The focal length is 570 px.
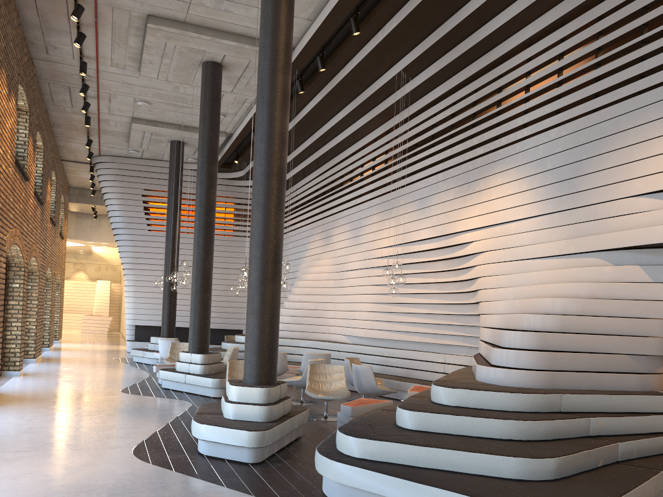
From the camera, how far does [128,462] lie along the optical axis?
17.4ft

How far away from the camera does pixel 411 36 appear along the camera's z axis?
29.7 ft

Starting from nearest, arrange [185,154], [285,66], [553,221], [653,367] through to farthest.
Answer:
[653,367] → [285,66] → [553,221] → [185,154]

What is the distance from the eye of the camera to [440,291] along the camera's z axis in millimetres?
9919

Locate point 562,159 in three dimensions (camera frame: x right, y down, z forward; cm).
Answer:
(276, -106, 705)

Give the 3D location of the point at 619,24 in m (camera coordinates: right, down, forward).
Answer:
(3.18, -2.46, 6.67)

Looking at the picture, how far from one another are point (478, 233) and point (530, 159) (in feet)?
4.48

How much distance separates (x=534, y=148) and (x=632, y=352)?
3.05 metres

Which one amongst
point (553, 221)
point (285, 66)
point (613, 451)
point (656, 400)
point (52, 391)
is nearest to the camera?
point (613, 451)

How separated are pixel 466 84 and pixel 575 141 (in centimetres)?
287

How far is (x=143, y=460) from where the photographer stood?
5.39m

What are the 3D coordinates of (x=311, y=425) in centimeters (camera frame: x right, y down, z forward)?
(-27, 240, 759)

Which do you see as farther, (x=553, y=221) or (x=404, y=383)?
(x=404, y=383)

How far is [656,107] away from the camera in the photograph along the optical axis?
5922mm

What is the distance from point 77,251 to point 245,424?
33.0m

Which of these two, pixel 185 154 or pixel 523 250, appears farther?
pixel 185 154

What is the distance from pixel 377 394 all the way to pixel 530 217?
11.4 feet

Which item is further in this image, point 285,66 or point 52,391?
point 52,391

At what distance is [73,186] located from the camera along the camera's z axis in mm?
22980

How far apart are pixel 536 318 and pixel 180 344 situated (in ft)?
28.1

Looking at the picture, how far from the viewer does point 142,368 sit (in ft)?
44.7

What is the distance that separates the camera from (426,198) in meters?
9.93

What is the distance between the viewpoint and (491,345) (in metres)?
6.42
